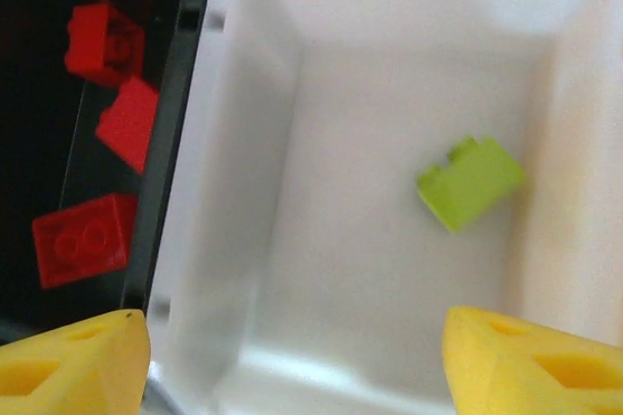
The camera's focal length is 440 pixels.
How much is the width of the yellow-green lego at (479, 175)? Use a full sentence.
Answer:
To fit around the yellow-green lego at (479, 175), the fingers should spread 1.3 in.
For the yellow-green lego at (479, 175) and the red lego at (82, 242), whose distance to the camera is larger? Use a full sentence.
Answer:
Comparing the yellow-green lego at (479, 175) with the red lego at (82, 242), the object at greater depth is the red lego.
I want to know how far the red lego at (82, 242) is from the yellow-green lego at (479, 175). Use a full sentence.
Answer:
Measured point to point, the red lego at (82, 242) and the yellow-green lego at (479, 175) are 6.9 in apart.
